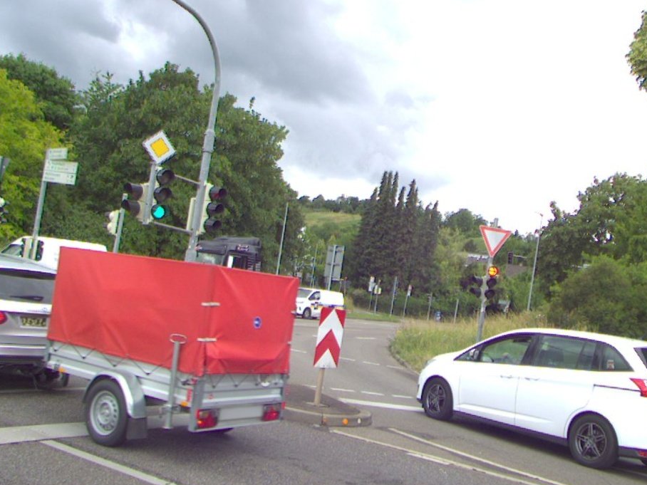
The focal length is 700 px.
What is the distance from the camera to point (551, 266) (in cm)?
4429

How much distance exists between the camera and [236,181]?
60.0 meters

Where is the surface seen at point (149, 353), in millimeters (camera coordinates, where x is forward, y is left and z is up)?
(6017, 1467, -913)

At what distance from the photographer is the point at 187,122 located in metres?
57.2

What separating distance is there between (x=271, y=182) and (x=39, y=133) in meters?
20.0

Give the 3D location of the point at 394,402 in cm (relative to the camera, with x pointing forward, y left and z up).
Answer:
(1205, -124, -269)

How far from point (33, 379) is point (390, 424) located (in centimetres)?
438

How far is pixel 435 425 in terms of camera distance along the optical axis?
9844 millimetres

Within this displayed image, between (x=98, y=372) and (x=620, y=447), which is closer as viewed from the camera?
(x=98, y=372)

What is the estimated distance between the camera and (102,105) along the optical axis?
64.3 meters

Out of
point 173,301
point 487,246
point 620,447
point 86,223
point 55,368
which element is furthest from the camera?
point 86,223

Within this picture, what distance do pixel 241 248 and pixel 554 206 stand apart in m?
21.4

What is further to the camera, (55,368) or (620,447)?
(620,447)

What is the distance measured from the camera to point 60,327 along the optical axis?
303 inches

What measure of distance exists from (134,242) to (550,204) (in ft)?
102

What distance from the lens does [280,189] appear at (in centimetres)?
6528

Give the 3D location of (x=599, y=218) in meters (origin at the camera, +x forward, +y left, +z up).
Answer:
(42.56, -17.08, 1.46)

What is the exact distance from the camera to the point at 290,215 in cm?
7249

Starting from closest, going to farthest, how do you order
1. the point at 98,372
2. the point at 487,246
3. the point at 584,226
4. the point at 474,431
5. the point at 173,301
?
1. the point at 173,301
2. the point at 98,372
3. the point at 474,431
4. the point at 487,246
5. the point at 584,226

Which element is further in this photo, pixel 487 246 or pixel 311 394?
pixel 487 246

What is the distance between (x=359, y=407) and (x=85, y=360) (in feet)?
15.9

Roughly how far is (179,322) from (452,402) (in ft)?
18.8

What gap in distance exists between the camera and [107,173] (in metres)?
56.6
